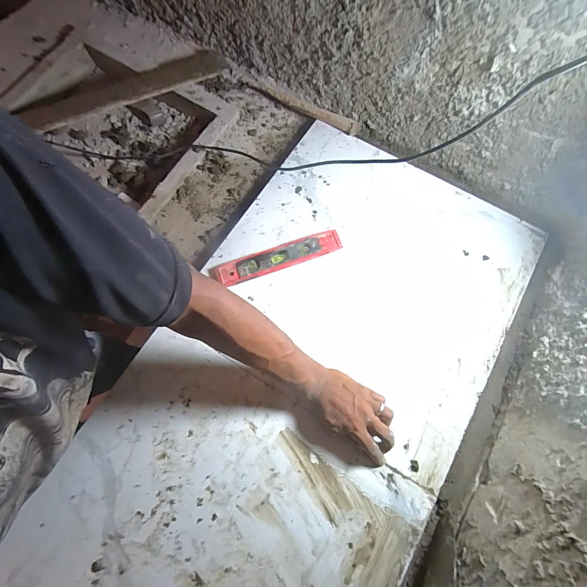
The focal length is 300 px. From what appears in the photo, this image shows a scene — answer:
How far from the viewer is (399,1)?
431 mm

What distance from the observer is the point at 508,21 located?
38.6cm

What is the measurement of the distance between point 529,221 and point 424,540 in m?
0.571

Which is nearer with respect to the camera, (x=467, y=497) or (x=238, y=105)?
(x=467, y=497)

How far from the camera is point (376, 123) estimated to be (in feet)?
1.986

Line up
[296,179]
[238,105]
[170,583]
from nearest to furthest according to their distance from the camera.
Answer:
[170,583]
[296,179]
[238,105]

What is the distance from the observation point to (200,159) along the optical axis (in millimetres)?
624

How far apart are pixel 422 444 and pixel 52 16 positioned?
49.55 inches

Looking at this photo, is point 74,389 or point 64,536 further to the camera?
point 64,536

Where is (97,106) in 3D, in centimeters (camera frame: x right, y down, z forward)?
(-40.1, -38.4, 62.2)

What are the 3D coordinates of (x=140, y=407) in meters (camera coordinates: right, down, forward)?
(-0.236, 0.177, 0.470)

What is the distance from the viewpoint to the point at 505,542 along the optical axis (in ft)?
1.118

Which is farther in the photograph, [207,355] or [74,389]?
[207,355]

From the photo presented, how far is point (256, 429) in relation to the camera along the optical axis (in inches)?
18.21

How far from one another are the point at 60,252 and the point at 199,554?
0.443 metres

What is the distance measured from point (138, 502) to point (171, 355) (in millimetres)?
207

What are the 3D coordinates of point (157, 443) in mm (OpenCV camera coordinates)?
(-203, 225, 455)

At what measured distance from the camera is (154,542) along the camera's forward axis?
16.54 inches

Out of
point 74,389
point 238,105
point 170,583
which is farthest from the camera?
point 238,105

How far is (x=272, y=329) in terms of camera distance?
37.7 cm

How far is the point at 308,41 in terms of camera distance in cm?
54.0

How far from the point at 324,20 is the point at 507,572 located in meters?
0.785

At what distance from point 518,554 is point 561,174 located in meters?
0.537
